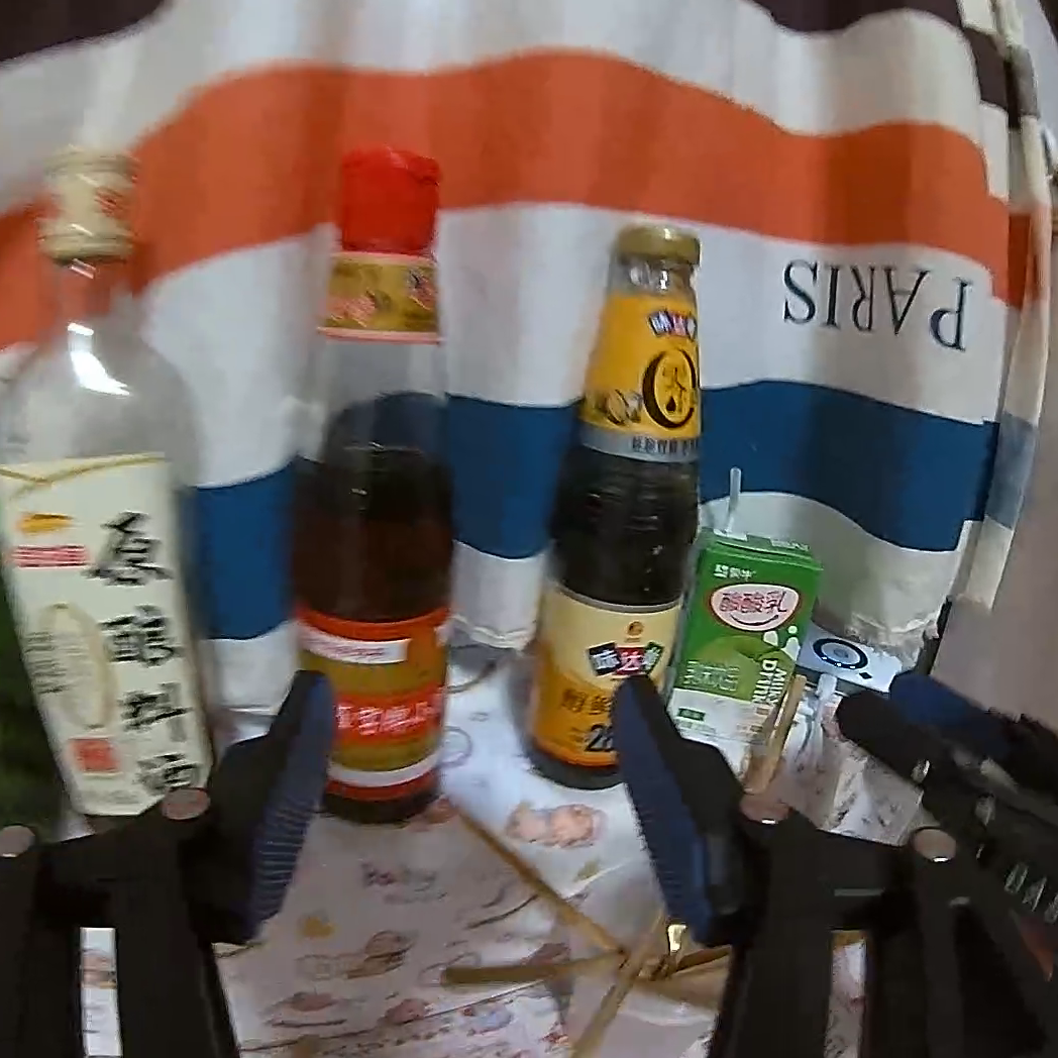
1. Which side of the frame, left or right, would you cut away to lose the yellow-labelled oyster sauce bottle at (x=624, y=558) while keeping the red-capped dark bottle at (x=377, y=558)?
right
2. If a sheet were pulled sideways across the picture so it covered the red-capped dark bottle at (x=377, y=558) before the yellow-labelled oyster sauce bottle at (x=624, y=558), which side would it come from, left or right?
left
